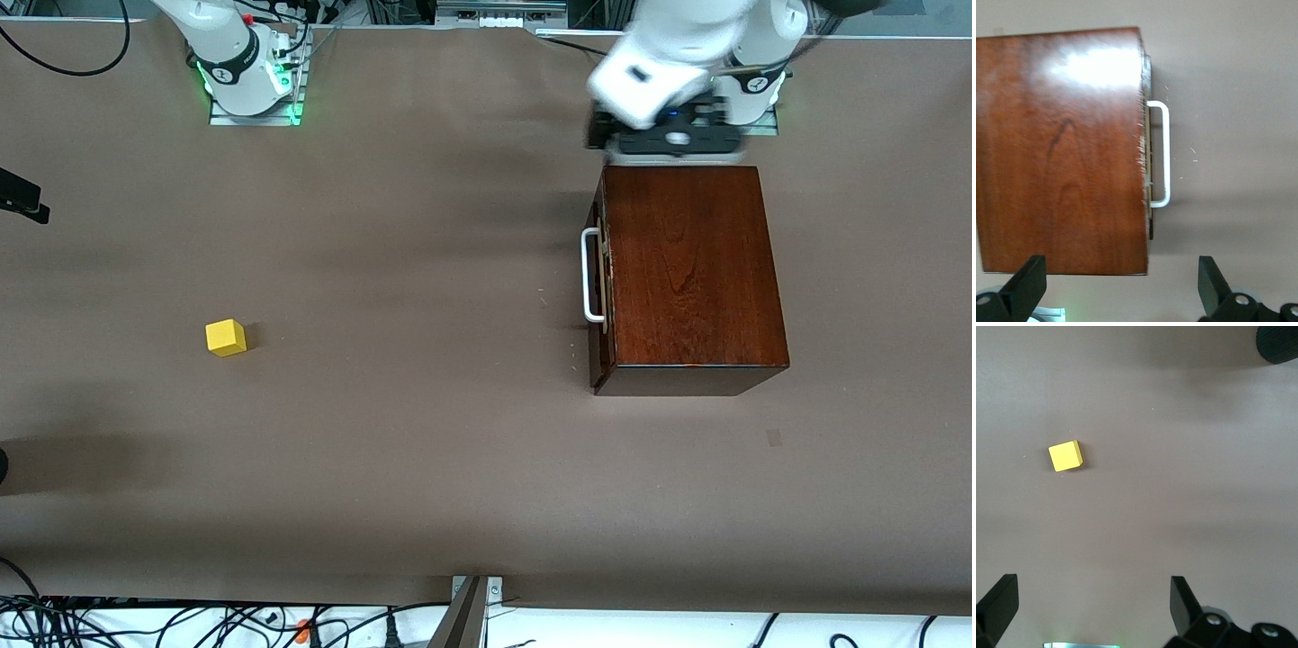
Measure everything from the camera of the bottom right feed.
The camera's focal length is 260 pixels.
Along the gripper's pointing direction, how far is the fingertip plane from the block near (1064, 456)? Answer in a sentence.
Along where the gripper points, the separation between its tips and the block near (1064, 456) is 0.344 m.
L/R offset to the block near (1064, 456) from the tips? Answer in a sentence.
The arm's lateral step to align the jaws with the block near (1064, 456) is 0.079 m left.
